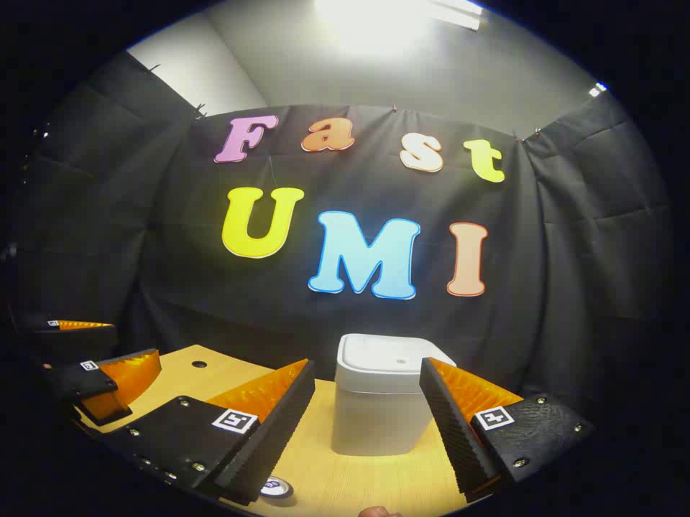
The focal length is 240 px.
point (558, 311) camera range:
56.8 cm
point (479, 118) vs point (397, 294) farther:
Point (479, 118)
sensor-to-point (267, 212) distance:
80.6 cm
camera range to point (514, 347):
66.7 cm
